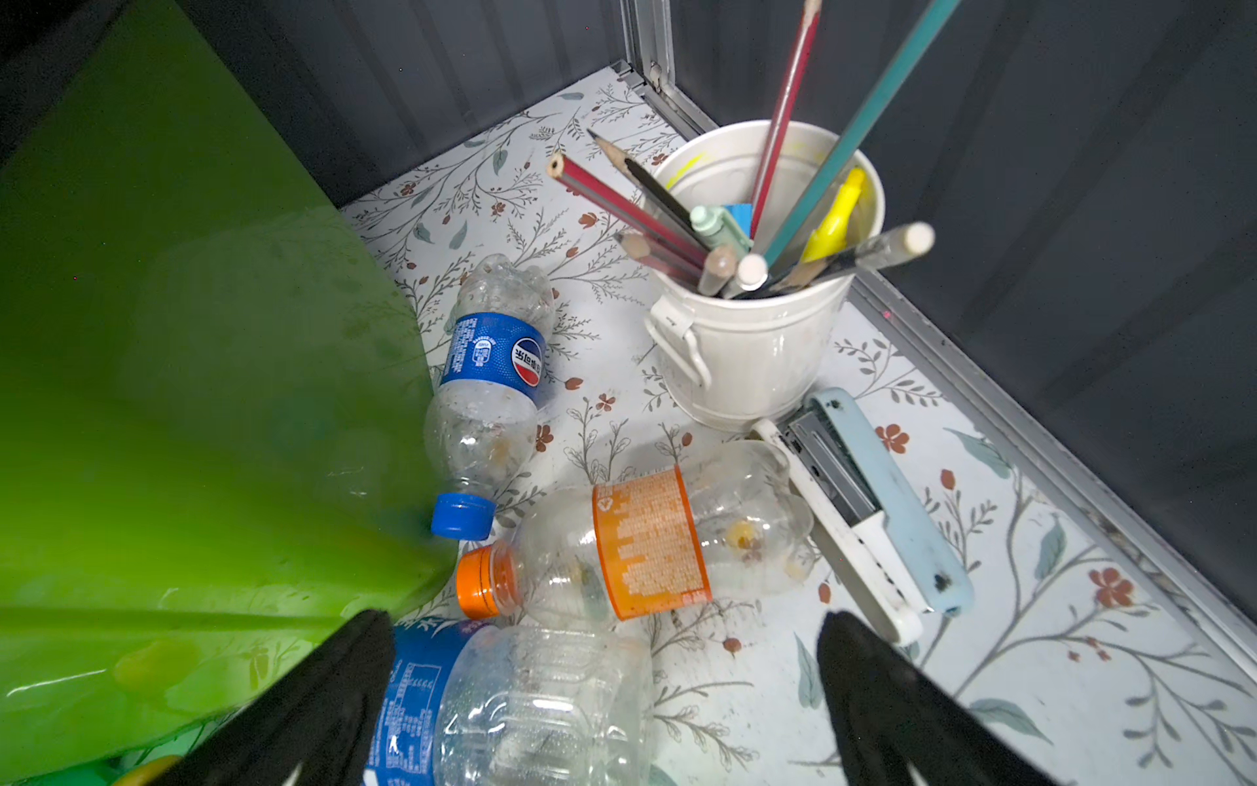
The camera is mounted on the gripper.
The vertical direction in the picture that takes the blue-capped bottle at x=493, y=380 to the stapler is down.
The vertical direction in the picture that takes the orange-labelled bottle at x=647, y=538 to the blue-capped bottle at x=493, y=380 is up.
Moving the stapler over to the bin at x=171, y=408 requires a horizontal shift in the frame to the left.
